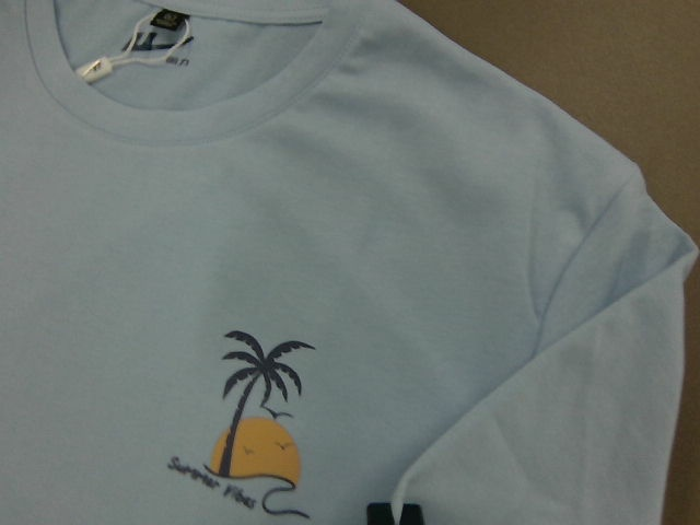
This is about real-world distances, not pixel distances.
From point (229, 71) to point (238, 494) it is 0.196 meters.
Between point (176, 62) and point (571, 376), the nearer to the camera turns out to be point (571, 376).
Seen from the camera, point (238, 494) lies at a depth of 0.205 meters.
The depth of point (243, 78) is 0.252 meters.
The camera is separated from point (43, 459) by 0.216 meters.
